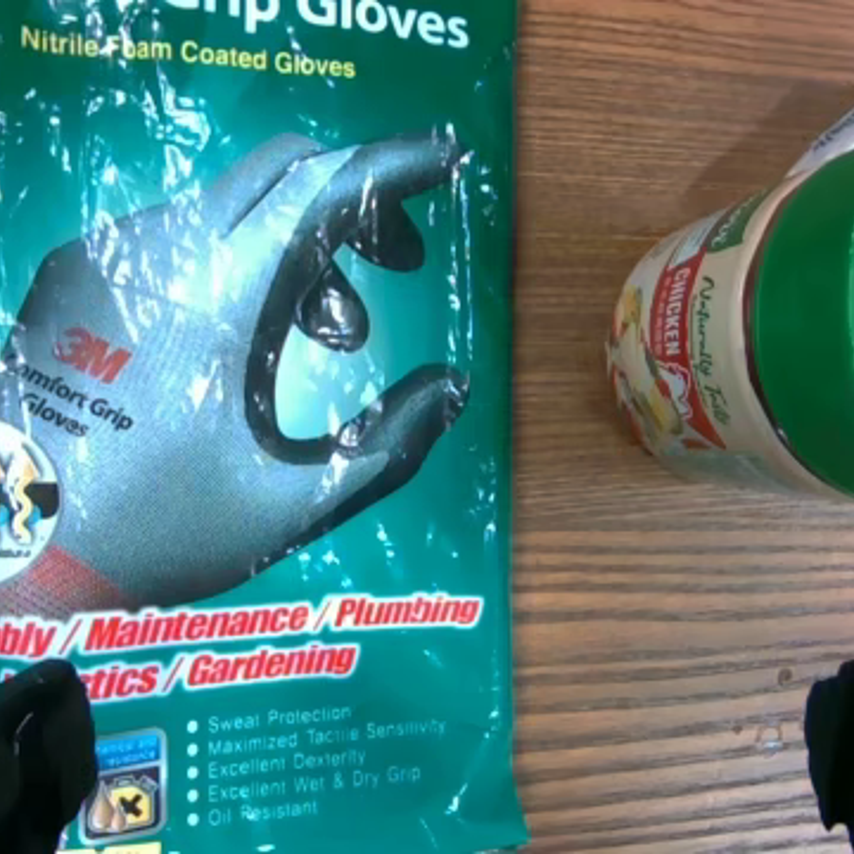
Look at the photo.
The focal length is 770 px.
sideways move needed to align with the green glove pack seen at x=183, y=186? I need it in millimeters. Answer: left 55
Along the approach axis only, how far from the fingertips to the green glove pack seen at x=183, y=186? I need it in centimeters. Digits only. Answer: 9.0
